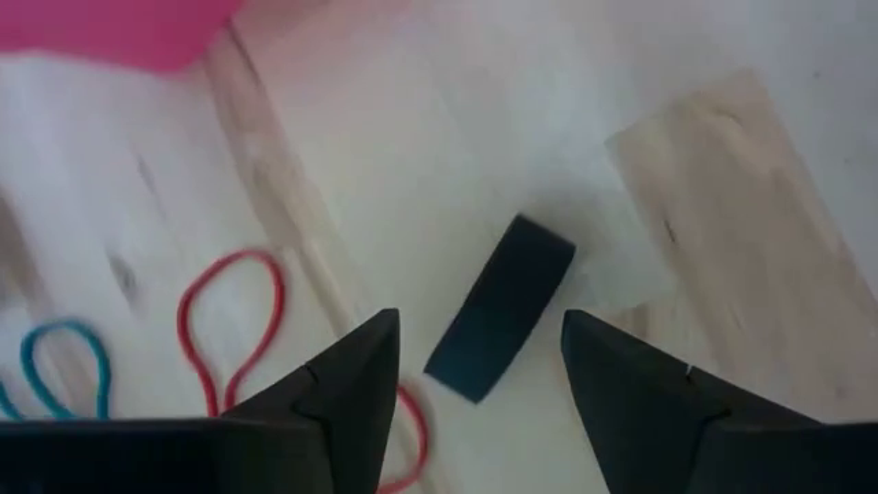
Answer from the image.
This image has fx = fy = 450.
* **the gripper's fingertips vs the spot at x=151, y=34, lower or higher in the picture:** lower
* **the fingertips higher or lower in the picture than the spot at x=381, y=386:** higher
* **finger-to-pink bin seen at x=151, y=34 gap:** 5.2 inches
